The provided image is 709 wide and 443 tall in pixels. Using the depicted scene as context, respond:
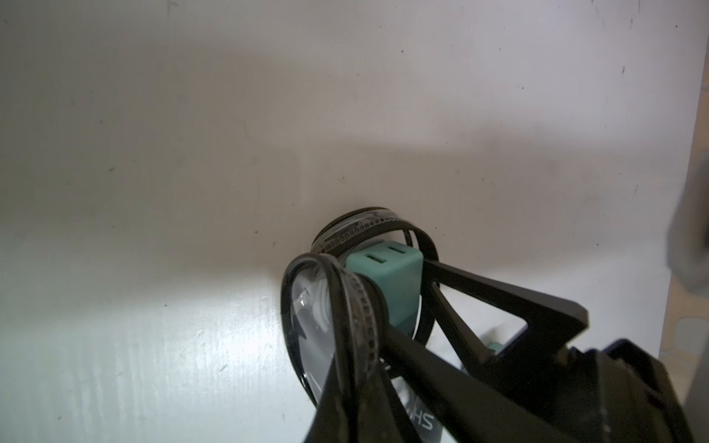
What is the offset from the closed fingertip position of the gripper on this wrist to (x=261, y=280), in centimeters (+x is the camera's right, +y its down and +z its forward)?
(-5.0, -2.0, 4.0)

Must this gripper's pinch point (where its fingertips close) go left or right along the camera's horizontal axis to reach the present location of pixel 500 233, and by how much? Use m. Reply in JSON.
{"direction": "right", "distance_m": 0.127}

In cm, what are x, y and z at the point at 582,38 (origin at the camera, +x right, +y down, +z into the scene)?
(21.6, -16.2, 23.3)

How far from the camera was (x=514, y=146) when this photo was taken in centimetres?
20.9

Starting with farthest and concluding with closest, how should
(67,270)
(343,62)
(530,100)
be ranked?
(530,100) > (343,62) > (67,270)

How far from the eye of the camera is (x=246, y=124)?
12.4 cm

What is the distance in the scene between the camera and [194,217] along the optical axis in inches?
4.70

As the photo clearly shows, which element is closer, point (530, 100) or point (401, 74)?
point (401, 74)

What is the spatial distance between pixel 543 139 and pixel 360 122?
0.18 m

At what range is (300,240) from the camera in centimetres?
14.2

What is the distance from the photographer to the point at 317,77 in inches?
5.35

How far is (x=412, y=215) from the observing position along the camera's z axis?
0.17 meters

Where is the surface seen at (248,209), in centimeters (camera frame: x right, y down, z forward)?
(-5.5, -0.6, 12.9)

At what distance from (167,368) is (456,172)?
8.18 inches

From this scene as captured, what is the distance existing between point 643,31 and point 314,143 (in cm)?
40.9

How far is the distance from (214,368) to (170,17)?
15.8 cm

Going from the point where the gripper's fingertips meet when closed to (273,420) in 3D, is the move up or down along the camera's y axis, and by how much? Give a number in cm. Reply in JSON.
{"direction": "down", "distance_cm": 6.1}

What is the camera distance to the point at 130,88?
0.343ft

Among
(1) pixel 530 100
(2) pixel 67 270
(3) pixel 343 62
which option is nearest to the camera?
(2) pixel 67 270

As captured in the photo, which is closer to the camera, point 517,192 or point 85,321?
point 85,321

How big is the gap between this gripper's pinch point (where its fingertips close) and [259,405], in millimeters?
87

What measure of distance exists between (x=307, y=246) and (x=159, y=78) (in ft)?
0.33

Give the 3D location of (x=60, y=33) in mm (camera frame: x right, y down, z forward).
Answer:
(-113, -68, 95)

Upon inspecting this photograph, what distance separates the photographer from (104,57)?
0.330 feet

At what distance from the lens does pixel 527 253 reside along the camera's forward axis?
233mm

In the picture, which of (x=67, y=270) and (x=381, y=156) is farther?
(x=381, y=156)

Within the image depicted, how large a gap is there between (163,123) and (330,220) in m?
0.09
